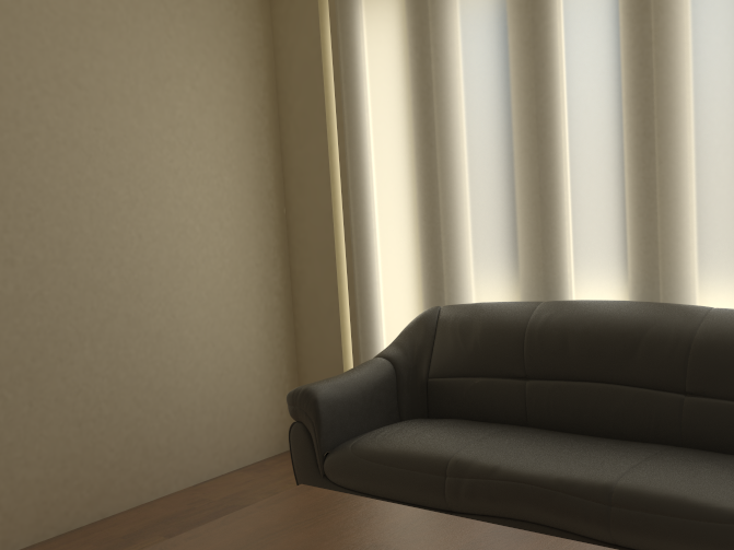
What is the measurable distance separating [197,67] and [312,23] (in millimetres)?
654

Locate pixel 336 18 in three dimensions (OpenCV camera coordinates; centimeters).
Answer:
(-15, -130, 495)

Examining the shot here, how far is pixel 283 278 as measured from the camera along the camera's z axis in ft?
17.6

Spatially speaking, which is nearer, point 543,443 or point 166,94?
point 543,443

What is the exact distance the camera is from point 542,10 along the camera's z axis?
4.20 meters

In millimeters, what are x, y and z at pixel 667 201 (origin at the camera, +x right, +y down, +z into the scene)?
(1229, -299, 3935)

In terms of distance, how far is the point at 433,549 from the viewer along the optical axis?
261 centimetres

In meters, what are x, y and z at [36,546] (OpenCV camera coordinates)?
(-1.42, 1.17, 4.20)

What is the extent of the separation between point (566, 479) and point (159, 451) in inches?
88.9

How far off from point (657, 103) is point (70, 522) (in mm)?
3119

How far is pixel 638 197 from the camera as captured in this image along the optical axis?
4.02 meters

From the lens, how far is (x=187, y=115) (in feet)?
15.9

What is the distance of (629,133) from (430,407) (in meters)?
1.45

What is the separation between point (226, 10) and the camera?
198 inches

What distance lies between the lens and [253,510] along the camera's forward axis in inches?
119

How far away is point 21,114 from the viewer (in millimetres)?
4155

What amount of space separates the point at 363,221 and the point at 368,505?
223 centimetres

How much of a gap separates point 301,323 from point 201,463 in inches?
37.5

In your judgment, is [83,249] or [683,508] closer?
[683,508]

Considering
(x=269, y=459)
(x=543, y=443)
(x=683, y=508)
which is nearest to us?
(x=683, y=508)

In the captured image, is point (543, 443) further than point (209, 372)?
No

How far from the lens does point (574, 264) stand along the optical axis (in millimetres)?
4242

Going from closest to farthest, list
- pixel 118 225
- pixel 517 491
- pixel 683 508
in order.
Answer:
1. pixel 683 508
2. pixel 517 491
3. pixel 118 225
